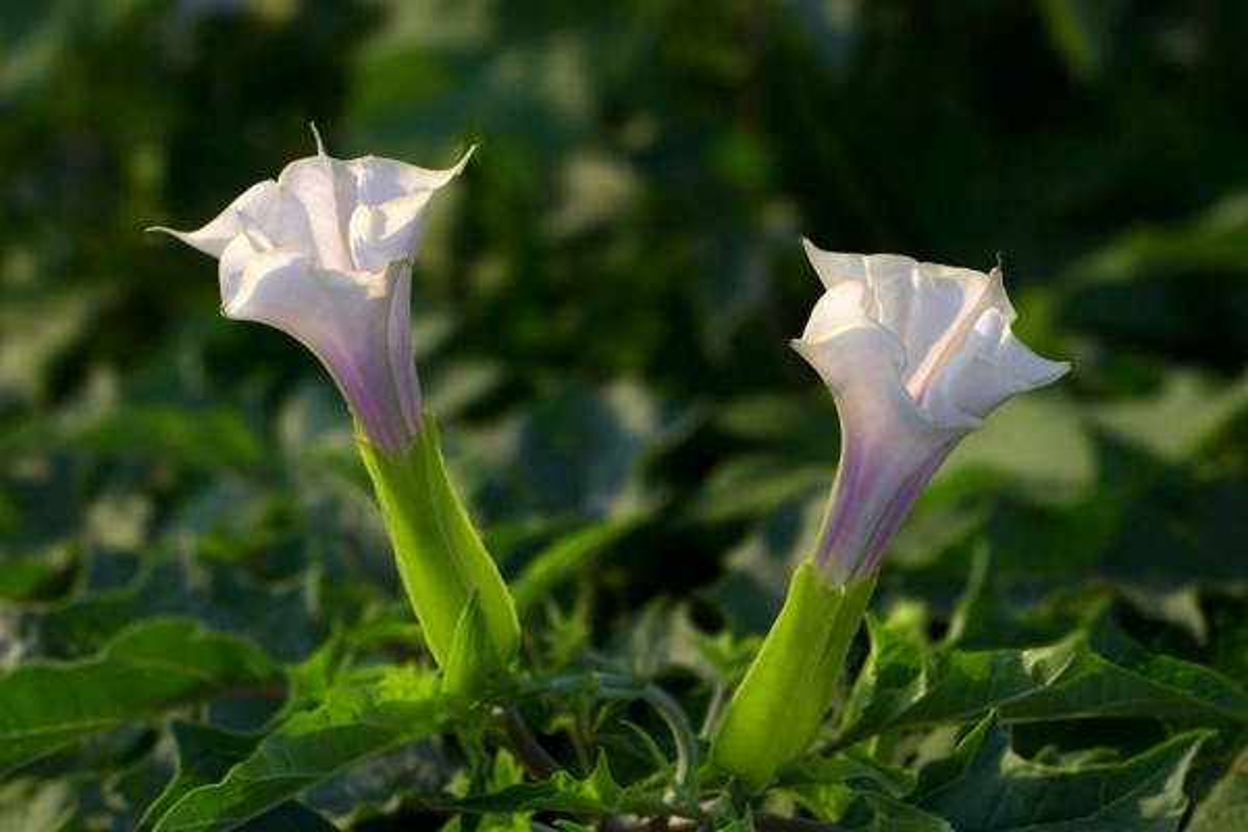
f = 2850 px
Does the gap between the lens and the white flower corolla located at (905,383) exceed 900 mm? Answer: no
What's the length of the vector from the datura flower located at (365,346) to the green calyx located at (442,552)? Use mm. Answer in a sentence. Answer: Going straight from the datura flower located at (365,346) to the green calyx located at (442,552) covers 36 mm.
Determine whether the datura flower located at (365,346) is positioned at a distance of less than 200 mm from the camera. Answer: no
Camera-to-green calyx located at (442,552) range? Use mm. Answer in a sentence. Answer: The green calyx located at (442,552) sits 436 mm from the camera.
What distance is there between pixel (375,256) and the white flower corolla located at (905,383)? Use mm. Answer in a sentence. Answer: The distance of pixel (375,256) from the white flower corolla located at (905,383) is about 79 mm.
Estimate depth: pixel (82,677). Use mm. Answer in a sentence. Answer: Along the camera's viewing axis, pixel (82,677) is 471 mm out.
